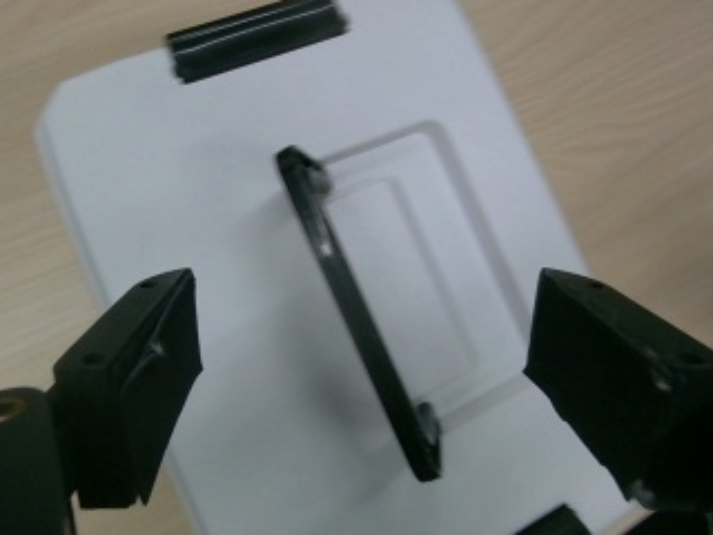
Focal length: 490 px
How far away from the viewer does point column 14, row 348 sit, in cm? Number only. 27.0
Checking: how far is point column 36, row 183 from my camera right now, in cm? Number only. 28.2
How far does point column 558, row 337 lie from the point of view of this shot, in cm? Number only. 9.4
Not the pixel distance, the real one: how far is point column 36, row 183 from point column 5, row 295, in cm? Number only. 7.0
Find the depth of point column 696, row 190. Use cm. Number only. 40.5
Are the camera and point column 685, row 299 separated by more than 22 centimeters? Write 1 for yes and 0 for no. 1
